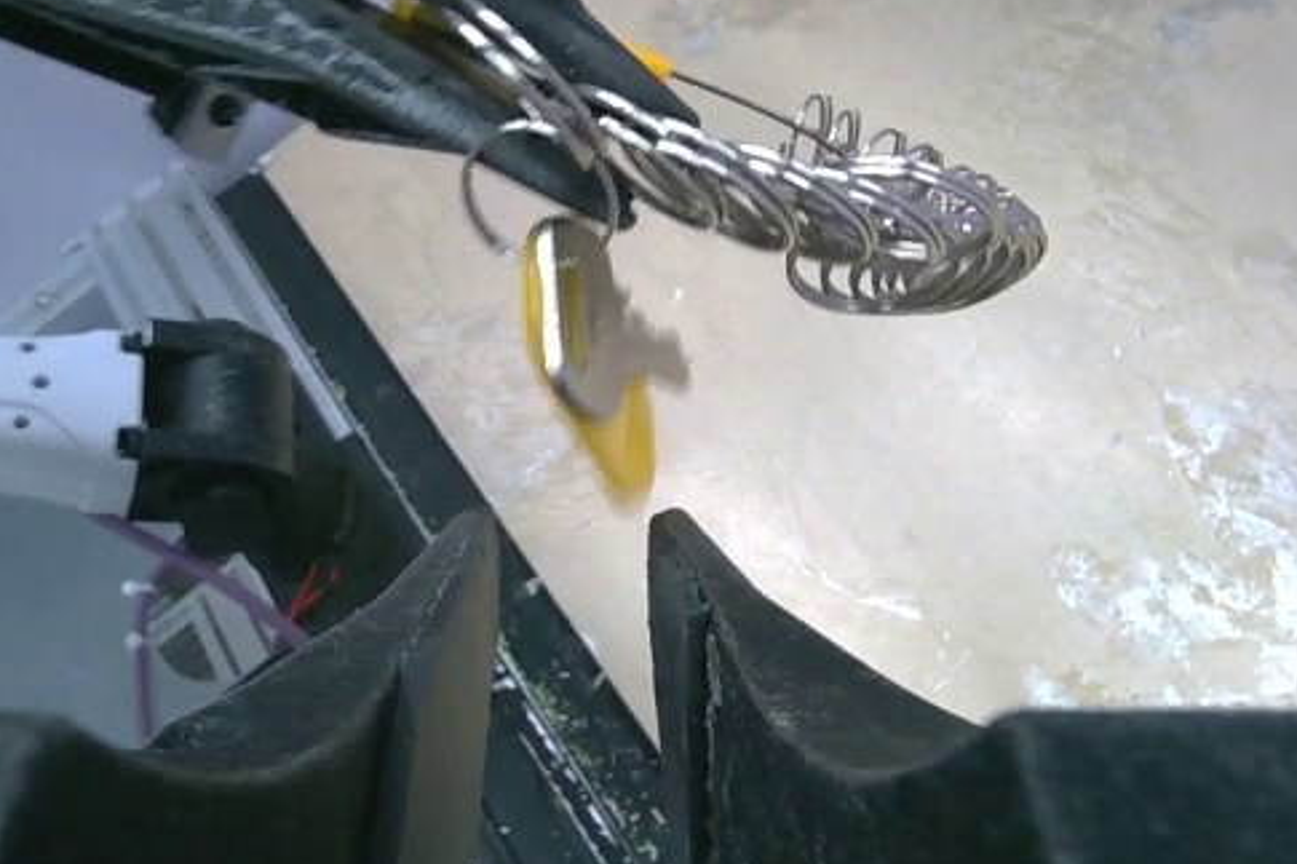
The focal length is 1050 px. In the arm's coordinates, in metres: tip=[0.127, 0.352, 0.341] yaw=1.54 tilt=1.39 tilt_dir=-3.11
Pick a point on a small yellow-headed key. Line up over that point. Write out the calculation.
Small yellow-headed key: pixel (576, 300)
Going straight down, the gripper lands at: (813, 818)
Gap right in the image: about 0.015 m, ignoring height (the point only appears left of the landing spot because of the viewpoint)
Gap up in the image: about 0.012 m
Image right, in the arm's axes = (cos(yaw), sin(yaw)) = (cos(1.54), sin(1.54)) = (0.031, 1.000)
Image up, in the arm's axes = (-sin(yaw), cos(yaw)) = (-1.000, 0.031)
Move = gap right * image right + gap up * image up = 0.015 * (0.031, 1.000) + 0.012 * (-1.000, 0.031) = (-0.012, 0.015) m
New position = tip + move = (0.127, 0.352) + (-0.012, 0.015) = (0.115, 0.367) m
Distance to move = sqrt((-0.012)^2 + 0.015^2) = 0.019 m
Lined up before the move (within 0.02 m)? 0.019 < 0.02, so yes
